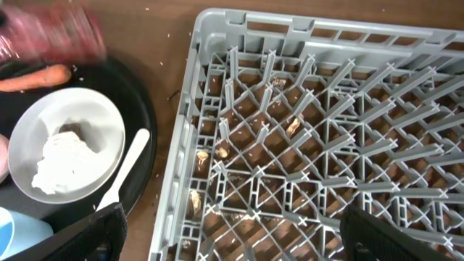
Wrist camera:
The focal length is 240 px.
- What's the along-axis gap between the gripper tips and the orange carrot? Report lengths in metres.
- 0.320 m from the fingertips.
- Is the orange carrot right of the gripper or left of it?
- For the orange carrot, it's left.
